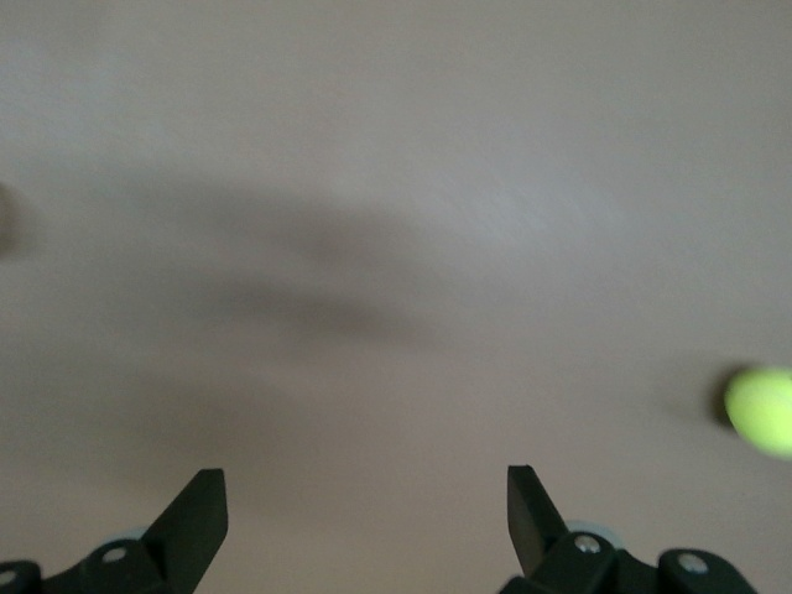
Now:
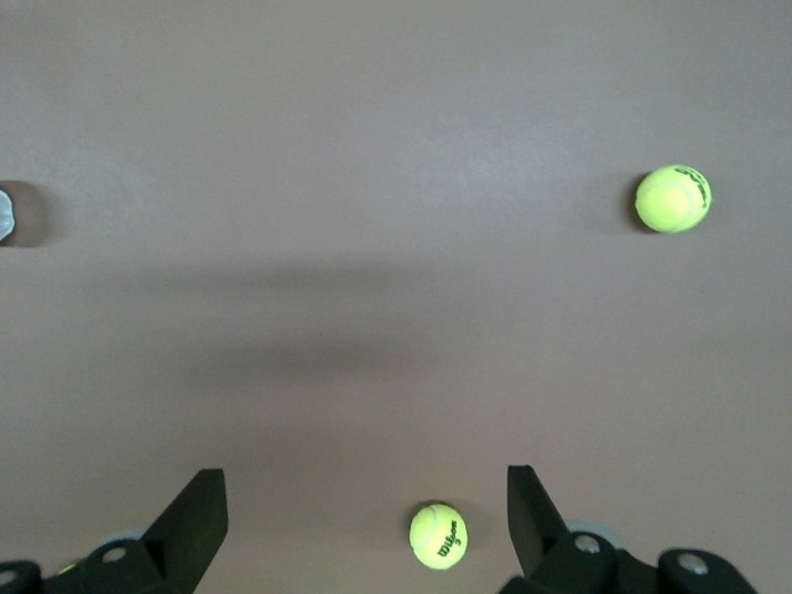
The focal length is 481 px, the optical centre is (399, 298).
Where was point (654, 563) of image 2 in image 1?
on the gripper
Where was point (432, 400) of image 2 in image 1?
[423, 551]
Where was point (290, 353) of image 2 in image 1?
[267, 462]
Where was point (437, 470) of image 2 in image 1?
out of view
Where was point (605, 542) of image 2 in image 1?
on the gripper
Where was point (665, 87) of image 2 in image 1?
out of view
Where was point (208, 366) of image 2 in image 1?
[164, 453]
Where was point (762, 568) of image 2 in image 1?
out of view
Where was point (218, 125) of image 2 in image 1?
[244, 178]
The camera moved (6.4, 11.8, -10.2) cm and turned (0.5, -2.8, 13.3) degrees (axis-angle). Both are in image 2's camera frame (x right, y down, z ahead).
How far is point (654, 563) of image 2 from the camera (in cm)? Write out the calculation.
Same point in image 1: it moves with the camera, so can't triangulate
Depth by eye ≈ 57.0 cm
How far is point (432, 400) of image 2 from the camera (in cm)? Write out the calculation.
Same point in image 1: (423, 551)
Lens distortion: small
With the camera's turn undone = (423, 551) rotated by (-0.5, 2.8, -13.3) degrees = (505, 543)
Parallax in y = 543 - 400 = 143 px
Pixels from centre = 543 - 298 = 245 px
Depth = (focal length · move down - pixels from centre · move ahead) / parallax = (481 · 11.8 - 245 · (-10.2)) / 143 = (5675.8 - (-2499)) / 143 = 8174.8 / 143 = 57.2 cm
